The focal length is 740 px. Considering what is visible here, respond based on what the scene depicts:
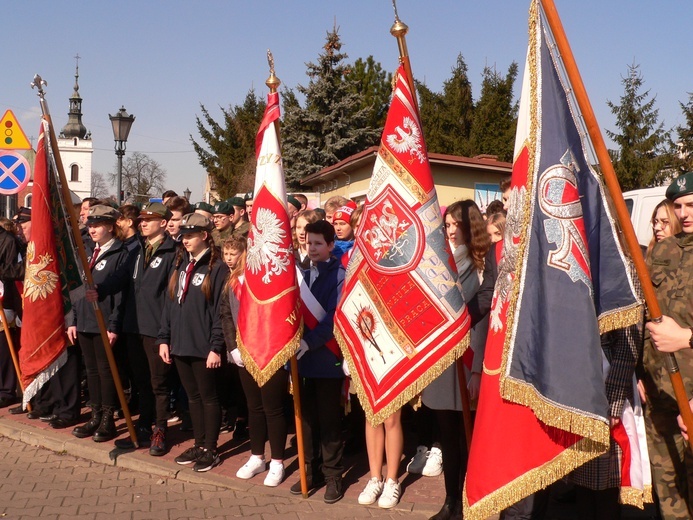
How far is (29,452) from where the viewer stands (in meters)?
6.96

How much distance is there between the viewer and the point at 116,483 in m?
6.07

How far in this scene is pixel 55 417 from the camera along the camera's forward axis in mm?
7566

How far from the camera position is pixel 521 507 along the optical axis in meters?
4.27

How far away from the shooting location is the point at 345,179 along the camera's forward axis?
74.8 feet

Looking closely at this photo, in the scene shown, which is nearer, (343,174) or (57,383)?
(57,383)

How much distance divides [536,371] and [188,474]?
3.75 metres

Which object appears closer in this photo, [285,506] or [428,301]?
[428,301]

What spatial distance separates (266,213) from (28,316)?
278 centimetres

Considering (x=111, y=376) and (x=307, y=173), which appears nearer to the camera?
(x=111, y=376)

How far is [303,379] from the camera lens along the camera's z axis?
5938 mm

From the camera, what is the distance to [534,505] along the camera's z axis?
428 cm

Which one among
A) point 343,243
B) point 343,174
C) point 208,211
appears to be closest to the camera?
point 343,243

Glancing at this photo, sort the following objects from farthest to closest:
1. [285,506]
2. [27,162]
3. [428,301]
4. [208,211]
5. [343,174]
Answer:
[343,174], [27,162], [208,211], [285,506], [428,301]

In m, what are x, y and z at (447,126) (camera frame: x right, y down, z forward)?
(3.53, -4.66, 25.78)

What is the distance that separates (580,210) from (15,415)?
6.94 meters

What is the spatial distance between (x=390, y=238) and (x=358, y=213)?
7.65 feet

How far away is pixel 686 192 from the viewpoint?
389 cm

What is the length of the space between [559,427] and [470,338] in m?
1.53

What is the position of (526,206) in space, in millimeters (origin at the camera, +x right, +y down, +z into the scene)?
(837, -249, 3434)

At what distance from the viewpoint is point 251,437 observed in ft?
19.9

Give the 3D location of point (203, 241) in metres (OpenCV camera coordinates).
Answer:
(-1.22, -0.16, 6.29)

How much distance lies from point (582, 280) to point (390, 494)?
277cm
